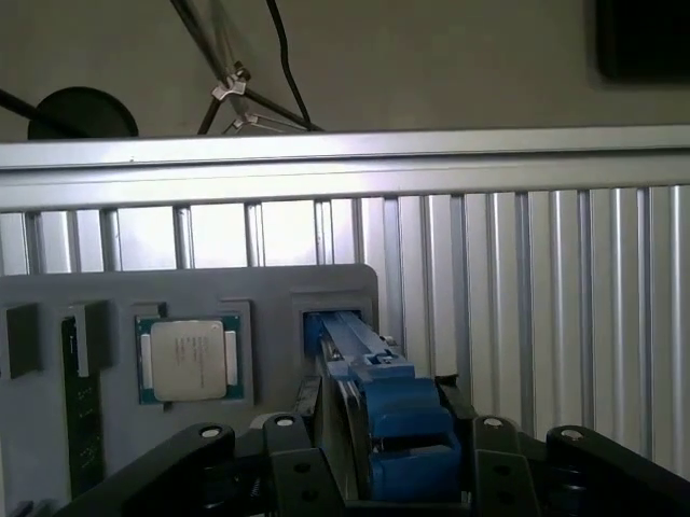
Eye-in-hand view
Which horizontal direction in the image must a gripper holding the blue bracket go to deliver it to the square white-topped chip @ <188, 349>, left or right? left
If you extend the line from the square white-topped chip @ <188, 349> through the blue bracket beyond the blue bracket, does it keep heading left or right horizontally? right
